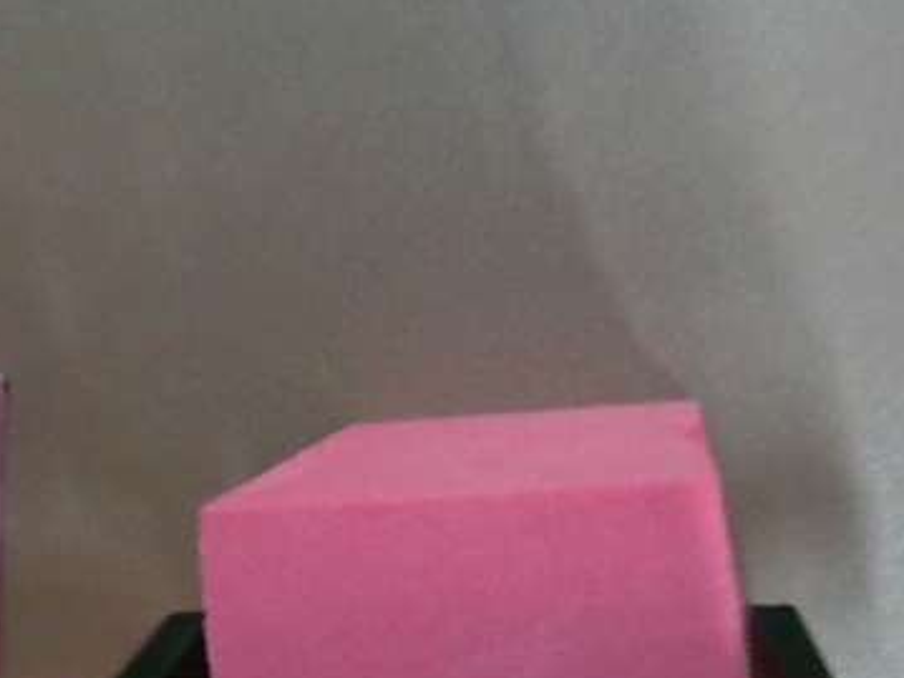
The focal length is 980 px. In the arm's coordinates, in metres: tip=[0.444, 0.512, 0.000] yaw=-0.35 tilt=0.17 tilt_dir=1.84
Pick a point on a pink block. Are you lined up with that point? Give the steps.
Pink block: pixel (479, 651)
Going straight down, the gripper lands at: (485, 631)
Gap right in the image ~ 0.009 m
Gap up in the image ~ 0.019 m (measured in the arm's xy plane; from this camera angle, the point appears below the landing spot)
Image right, in the arm's axes = (cos(yaw), sin(yaw)) = (cos(-0.35), sin(-0.35)) = (0.939, -0.343)
Image up, in the arm's axes = (-sin(yaw), cos(yaw)) = (0.343, 0.939)
Move = gap right * image right + gap up * image up = 0.009 * (0.939, -0.343) + 0.019 * (0.343, 0.939) = (0.015, 0.015) m
New position = tip + move = (0.444, 0.512) + (0.015, 0.015) = (0.459, 0.527) m
Length of the move = sqrt(0.015**2 + 0.015**2) = 0.021 m
Lined up (within 0.02 m)? 0.021 >= 0.02, so no
